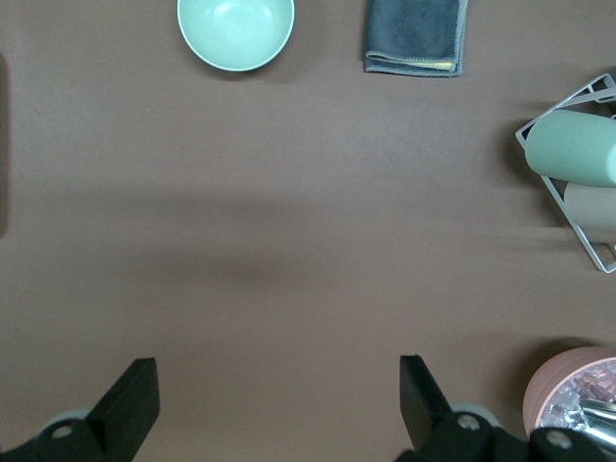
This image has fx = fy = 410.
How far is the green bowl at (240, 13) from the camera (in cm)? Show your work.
Real span ≈ 13.5 cm
Opposite edges: (177, 13), (293, 13)
Apparent span = 293 − 177 = 116 px
Depth = focal length × real span ÷ apparent span = 410 × 13.5 ÷ 116 = 47.7 cm
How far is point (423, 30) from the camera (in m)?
0.507
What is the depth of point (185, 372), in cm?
57.7
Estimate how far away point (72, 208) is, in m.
0.554
